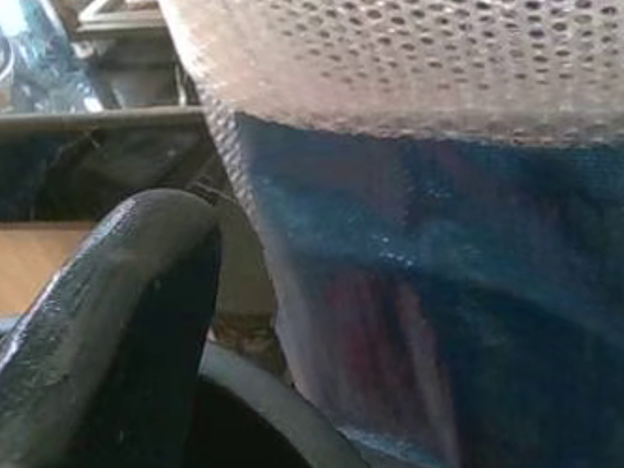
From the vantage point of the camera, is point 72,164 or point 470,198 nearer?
point 470,198

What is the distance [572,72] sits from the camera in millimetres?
228

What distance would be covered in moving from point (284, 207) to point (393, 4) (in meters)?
0.14

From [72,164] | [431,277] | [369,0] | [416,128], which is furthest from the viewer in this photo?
[72,164]

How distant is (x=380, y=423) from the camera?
0.41 meters

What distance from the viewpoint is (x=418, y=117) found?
0.876 feet

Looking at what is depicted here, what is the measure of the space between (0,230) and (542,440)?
421mm

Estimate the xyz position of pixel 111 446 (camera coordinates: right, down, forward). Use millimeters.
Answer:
(-17, 18, 70)

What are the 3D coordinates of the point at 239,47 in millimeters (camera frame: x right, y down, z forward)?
(-26, -67, 275)

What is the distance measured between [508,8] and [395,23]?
0.124ft

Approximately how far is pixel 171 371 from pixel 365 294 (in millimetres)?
277

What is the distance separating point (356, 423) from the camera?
424mm

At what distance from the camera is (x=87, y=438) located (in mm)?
66

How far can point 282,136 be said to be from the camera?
0.31 metres

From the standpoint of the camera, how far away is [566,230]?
0.28m

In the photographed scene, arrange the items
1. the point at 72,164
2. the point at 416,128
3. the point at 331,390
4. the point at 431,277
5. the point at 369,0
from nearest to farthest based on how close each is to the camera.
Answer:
the point at 369,0 → the point at 416,128 → the point at 431,277 → the point at 331,390 → the point at 72,164

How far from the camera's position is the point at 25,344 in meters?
0.07

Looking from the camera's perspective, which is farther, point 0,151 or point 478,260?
point 0,151

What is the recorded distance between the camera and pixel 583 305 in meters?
0.30

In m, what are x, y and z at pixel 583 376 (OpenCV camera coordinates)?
(0.116, 0.061, 0.322)

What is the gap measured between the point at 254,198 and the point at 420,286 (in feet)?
0.29

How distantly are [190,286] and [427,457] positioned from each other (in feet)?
1.13

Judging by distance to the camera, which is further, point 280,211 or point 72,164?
point 72,164
